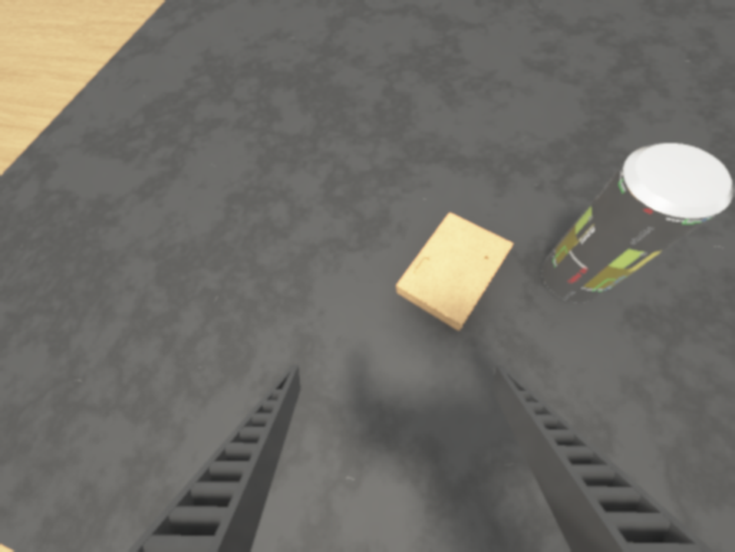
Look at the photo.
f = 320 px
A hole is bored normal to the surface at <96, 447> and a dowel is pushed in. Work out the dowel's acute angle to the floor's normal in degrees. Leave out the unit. 0
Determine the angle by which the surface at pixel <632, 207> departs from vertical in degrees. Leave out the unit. 0
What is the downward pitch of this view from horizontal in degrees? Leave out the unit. 64
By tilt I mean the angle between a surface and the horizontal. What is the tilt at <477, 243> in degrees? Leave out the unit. 0
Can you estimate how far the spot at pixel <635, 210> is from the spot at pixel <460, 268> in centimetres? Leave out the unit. 13.3
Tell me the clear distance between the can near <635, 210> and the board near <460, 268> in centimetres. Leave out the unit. 3.2
